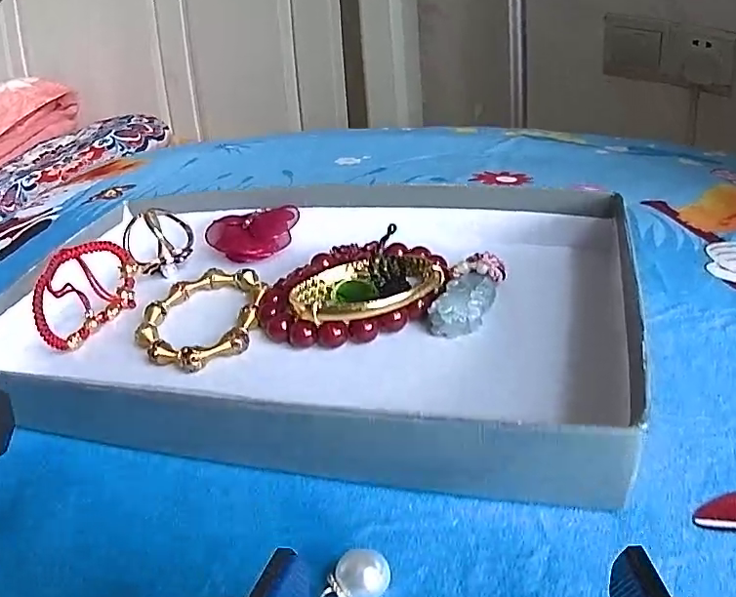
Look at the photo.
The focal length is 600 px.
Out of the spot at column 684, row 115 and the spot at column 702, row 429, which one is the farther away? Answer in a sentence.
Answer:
Looking at the spot at column 684, row 115 and the spot at column 702, row 429, the one further back is the spot at column 684, row 115.
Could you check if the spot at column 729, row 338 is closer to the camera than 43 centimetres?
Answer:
yes
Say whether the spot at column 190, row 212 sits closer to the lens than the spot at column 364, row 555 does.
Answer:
no
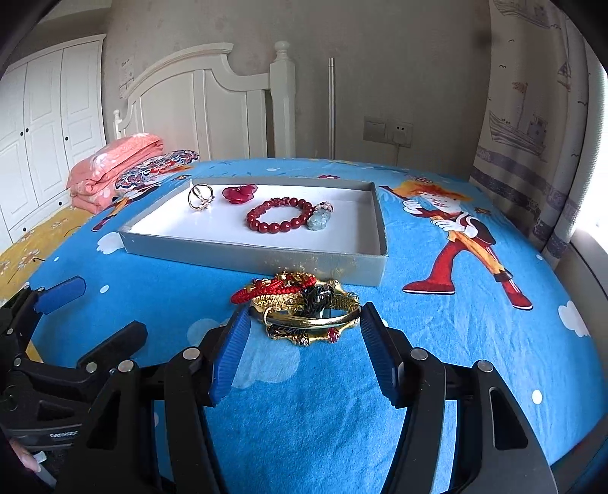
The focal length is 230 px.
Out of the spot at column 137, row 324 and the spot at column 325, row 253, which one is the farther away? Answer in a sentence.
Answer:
Looking at the spot at column 137, row 324 and the spot at column 325, row 253, the one further back is the spot at column 325, row 253.
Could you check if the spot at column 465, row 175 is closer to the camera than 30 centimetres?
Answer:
no
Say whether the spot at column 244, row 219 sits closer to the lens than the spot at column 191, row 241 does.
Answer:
no
